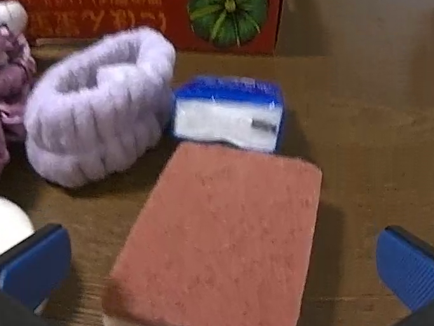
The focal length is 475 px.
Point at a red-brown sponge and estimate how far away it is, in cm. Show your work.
Location: (224, 245)
Opposite edges: (127, 237), (308, 269)
Span in pixels = sqrt((308 - 127)**2 + (269 - 237)**2) = 184 px
Real span ~ 7.0 cm
Distance from the camera = focal length * real span / span in pixels = 475 * 7.0 / 184 = 18.1 cm
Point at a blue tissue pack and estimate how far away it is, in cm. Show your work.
Location: (230, 114)
Opposite edges: (173, 103), (283, 119)
Span in pixels = sqrt((283 - 173)**2 + (119 - 103)**2) = 111 px
Real span ~ 5.2 cm
Distance from the camera = focal length * real span / span in pixels = 475 * 5.2 / 111 = 22.3 cm
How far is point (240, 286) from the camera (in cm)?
16.2
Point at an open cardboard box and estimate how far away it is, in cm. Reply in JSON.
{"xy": [154, 15], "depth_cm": 34.1}
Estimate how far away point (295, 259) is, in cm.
17.1
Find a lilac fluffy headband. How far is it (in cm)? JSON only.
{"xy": [97, 104], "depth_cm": 21.6}
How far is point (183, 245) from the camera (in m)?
0.176
